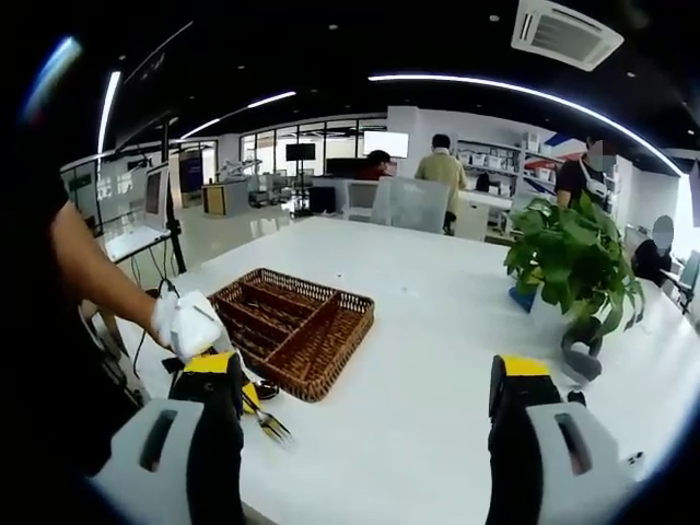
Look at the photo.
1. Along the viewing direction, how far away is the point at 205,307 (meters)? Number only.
0.210
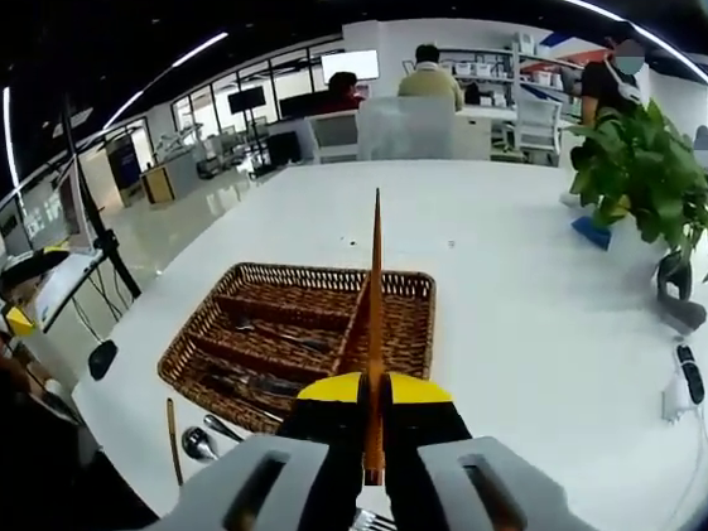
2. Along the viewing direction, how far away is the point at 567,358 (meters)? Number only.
0.257
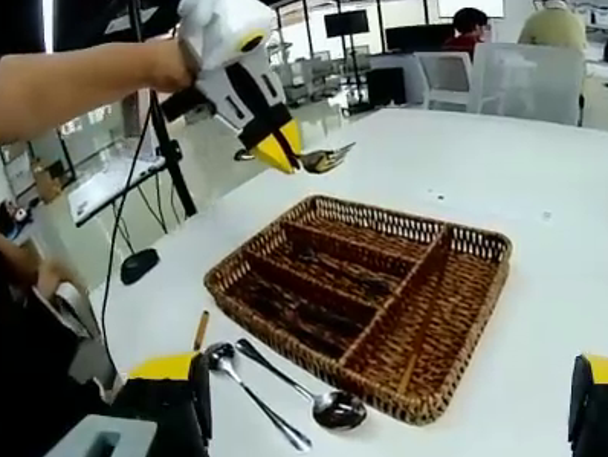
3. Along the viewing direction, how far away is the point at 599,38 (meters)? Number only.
2.469
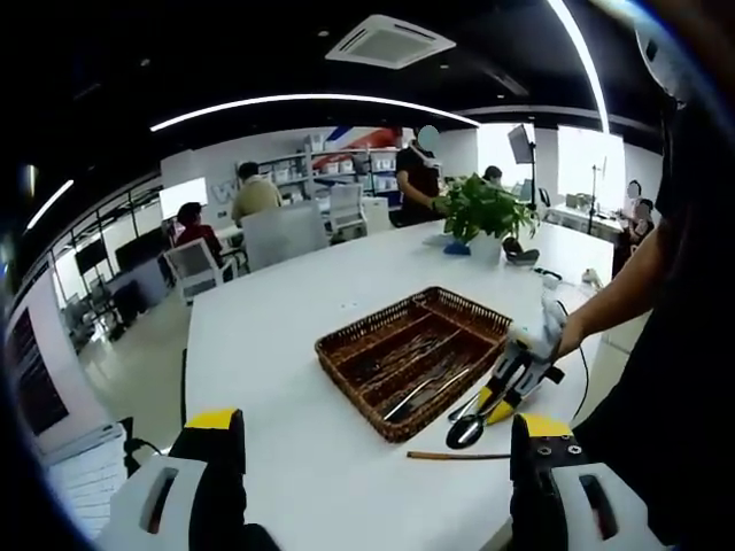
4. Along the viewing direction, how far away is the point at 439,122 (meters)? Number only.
5.065
